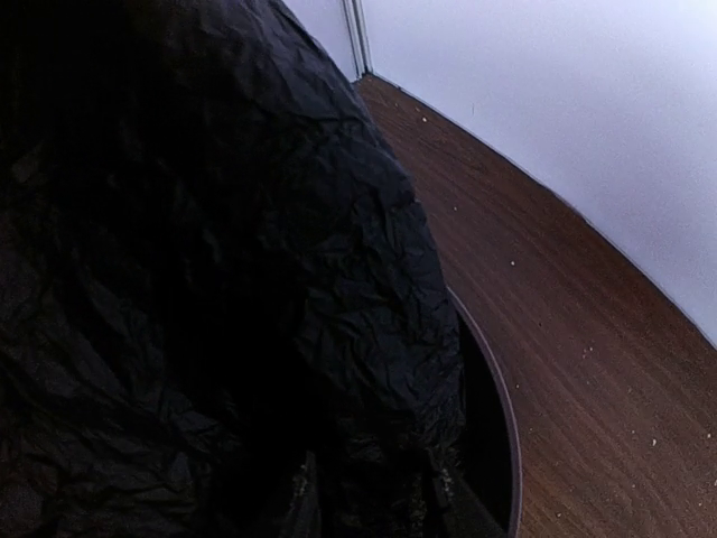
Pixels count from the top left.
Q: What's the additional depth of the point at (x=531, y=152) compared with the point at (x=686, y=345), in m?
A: 0.151 metres.
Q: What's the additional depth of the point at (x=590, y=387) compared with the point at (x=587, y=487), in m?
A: 0.054 metres.
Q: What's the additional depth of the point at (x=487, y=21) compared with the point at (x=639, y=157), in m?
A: 0.074 metres.
